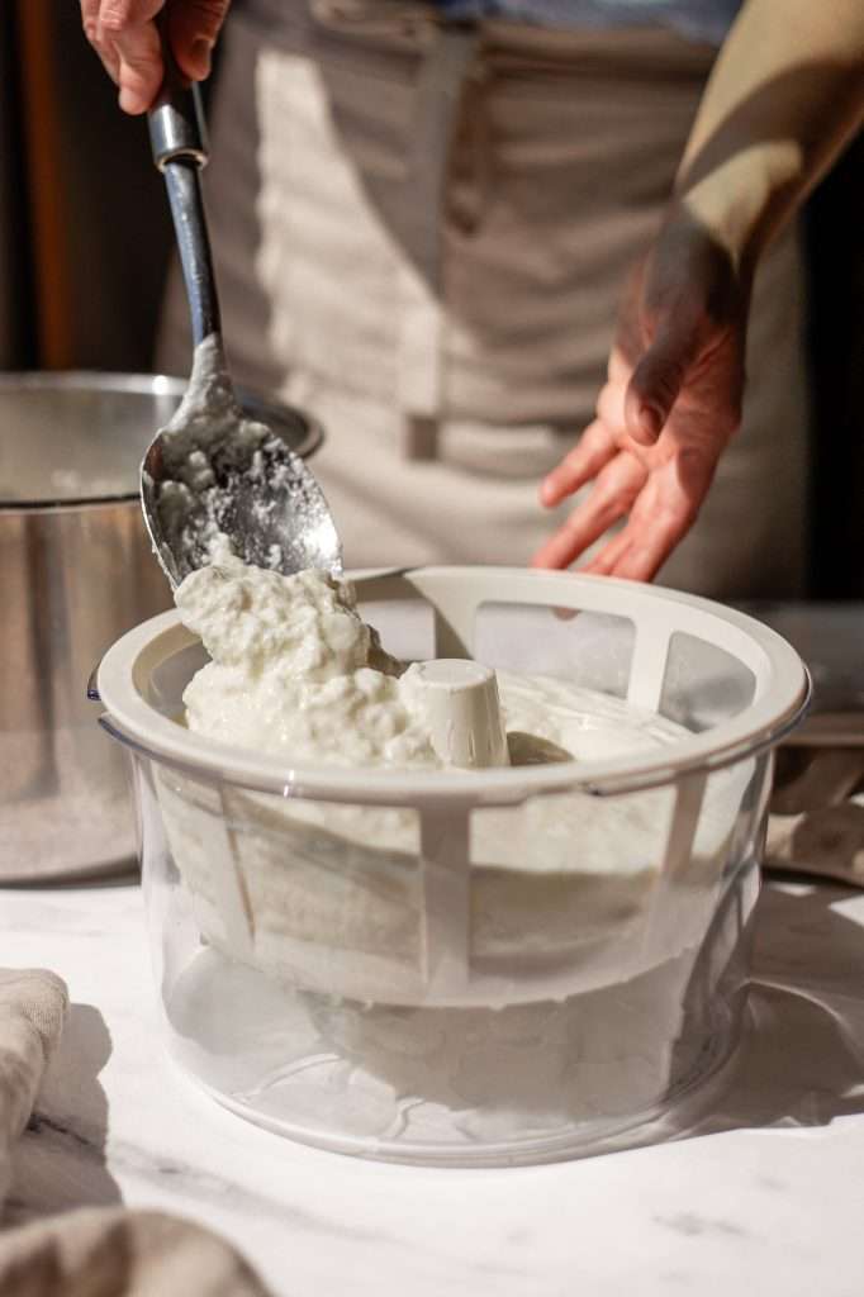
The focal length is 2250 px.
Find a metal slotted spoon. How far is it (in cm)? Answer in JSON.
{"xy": [212, 430], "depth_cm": 83.1}
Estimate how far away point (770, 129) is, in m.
0.928
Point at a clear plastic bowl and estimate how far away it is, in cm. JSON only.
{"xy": [468, 884], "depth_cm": 67.5}
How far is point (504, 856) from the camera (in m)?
0.678
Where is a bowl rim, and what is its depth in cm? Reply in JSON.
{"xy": [454, 784], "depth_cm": 65.6}
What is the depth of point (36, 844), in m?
0.850
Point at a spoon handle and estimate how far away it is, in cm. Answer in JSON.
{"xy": [184, 186], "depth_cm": 85.6}
